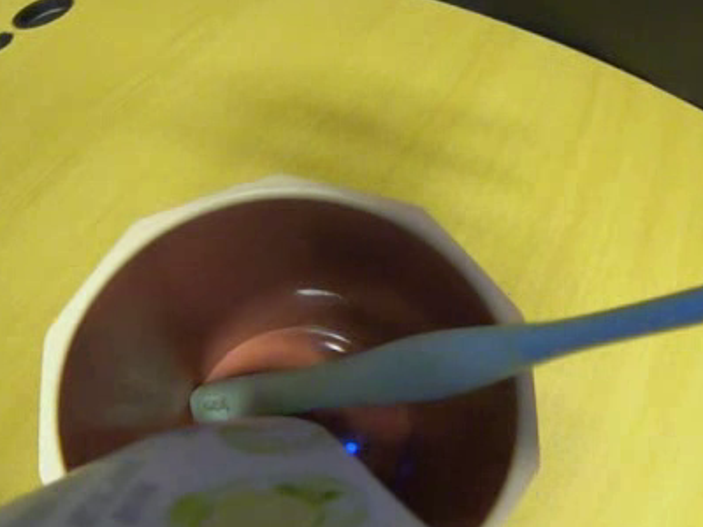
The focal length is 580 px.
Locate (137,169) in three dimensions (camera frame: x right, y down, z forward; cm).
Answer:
(-11.3, -5.9, 28.6)

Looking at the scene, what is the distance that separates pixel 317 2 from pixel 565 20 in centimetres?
17.3

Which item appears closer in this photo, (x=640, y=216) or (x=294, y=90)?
(x=640, y=216)

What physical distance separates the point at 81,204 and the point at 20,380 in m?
0.11

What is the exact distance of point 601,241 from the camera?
0.27 m

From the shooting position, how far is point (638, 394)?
0.740 ft

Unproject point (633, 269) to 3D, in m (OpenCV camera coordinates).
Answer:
(0.141, 0.002, 0.259)

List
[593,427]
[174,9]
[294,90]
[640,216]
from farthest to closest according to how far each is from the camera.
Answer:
1. [174,9]
2. [294,90]
3. [640,216]
4. [593,427]

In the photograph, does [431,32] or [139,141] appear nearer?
[139,141]

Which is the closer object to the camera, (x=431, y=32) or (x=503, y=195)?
(x=503, y=195)

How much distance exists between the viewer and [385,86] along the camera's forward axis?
322 millimetres

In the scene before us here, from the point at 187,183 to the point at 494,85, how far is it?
194 mm

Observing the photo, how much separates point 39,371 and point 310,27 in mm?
294

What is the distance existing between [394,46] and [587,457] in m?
0.29

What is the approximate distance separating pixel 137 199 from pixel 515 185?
19.5 cm

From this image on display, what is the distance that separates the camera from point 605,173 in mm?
292

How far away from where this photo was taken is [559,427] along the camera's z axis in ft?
0.72

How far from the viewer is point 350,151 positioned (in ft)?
0.96

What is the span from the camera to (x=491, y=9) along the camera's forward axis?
0.36 meters

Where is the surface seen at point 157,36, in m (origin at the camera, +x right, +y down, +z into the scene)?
(-0.130, -0.184, 0.353)

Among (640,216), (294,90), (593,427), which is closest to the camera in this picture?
(593,427)

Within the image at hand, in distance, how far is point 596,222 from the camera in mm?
274

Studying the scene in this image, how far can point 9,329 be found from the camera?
0.23m
